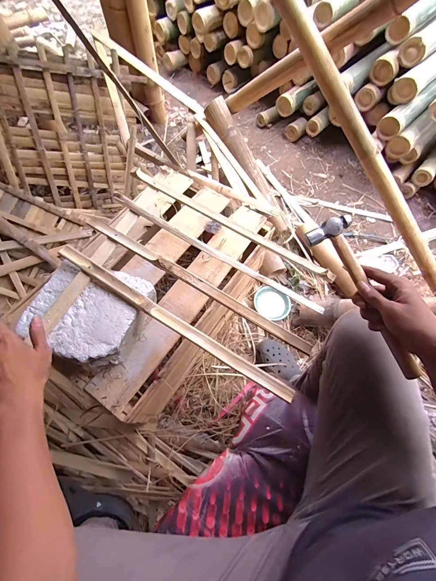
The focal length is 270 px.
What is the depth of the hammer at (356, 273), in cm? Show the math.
Edges: (335, 217), (407, 379)
Actual span across the line of sight ≈ 26.7 cm
Span in the image = √((407 - 335)² + (379 - 217)²) = 177 px
Depth = focal length × actual span / span in the image = 270 × 26.7 / 177 = 40.7 cm
